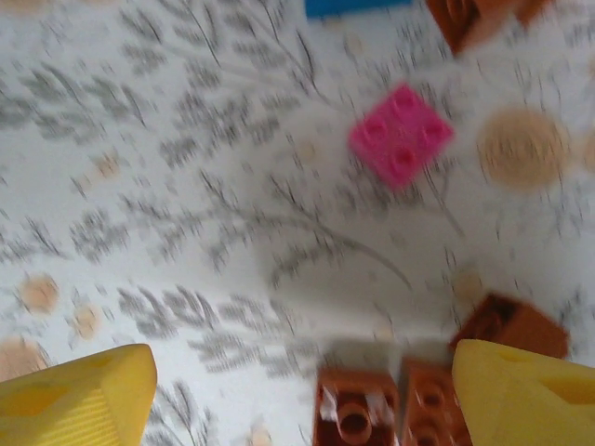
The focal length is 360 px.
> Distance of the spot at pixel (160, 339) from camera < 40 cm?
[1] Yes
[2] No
1
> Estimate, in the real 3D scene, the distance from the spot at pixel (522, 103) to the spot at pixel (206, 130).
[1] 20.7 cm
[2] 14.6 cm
2
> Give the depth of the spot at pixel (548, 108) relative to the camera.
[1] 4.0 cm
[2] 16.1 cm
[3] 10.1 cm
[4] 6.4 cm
2
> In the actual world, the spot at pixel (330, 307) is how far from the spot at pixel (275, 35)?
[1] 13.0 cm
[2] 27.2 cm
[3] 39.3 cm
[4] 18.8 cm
1
